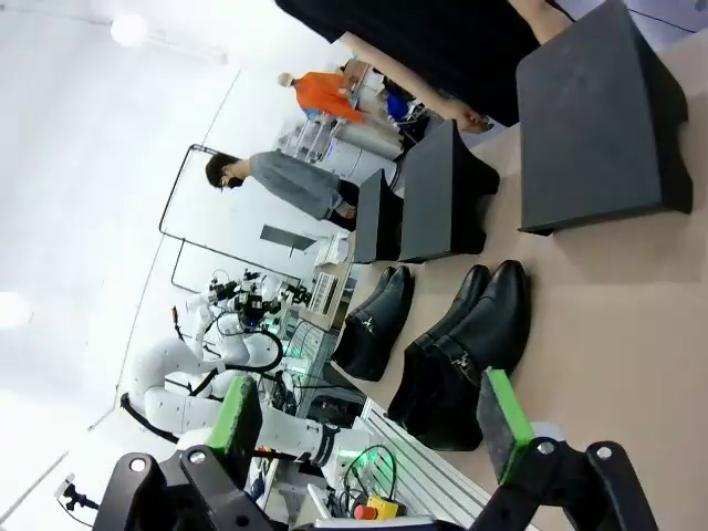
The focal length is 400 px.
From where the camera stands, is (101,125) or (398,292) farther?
(101,125)

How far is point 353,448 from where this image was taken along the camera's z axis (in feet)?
3.481

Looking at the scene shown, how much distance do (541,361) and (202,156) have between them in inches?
161.46

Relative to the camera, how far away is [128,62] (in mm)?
4147

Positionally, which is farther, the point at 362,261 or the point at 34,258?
the point at 34,258

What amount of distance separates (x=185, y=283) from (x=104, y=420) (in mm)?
1859

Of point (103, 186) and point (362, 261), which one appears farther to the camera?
point (103, 186)

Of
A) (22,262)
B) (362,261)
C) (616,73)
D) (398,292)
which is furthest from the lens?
(22,262)

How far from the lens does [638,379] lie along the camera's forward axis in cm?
30.4

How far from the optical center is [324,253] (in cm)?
265.3

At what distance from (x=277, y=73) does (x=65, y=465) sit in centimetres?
501.5

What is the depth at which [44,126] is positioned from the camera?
12.253ft

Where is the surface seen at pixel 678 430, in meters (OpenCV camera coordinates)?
(0.275, 0.134, 0.240)

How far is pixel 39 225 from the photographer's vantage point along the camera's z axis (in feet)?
12.257

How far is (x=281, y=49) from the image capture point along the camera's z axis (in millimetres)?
4444

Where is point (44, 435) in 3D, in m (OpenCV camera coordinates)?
(-2.922, 1.529, 2.730)

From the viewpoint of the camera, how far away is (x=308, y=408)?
2124mm

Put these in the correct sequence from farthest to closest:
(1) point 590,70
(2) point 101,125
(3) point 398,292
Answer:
(2) point 101,125, (3) point 398,292, (1) point 590,70

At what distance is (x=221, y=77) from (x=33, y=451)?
478.0 centimetres

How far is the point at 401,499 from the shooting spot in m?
0.836

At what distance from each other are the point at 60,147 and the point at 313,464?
4975 mm

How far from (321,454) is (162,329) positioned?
12.643 ft

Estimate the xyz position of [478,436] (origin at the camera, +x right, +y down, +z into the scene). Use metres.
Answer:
(0.166, 0.221, 0.493)
